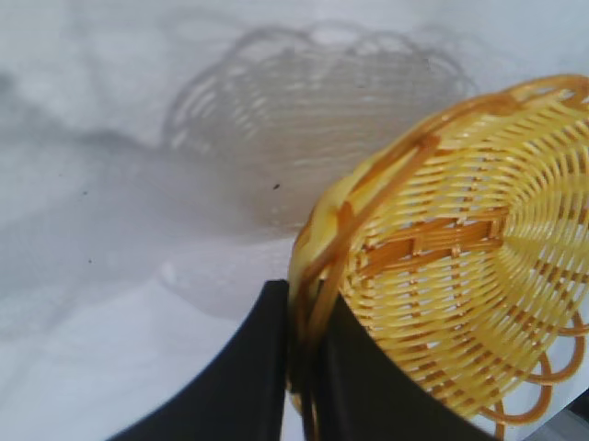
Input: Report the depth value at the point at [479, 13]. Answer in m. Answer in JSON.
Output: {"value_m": 0.232}
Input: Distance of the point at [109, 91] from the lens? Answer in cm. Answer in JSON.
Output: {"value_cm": 15.3}
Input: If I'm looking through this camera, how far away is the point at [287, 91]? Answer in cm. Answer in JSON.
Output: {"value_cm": 19.1}
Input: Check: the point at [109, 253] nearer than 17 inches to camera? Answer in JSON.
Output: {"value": true}
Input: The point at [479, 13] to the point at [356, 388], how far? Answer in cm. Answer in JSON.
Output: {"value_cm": 21.6}
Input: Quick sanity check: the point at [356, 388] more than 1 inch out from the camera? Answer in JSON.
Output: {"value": true}
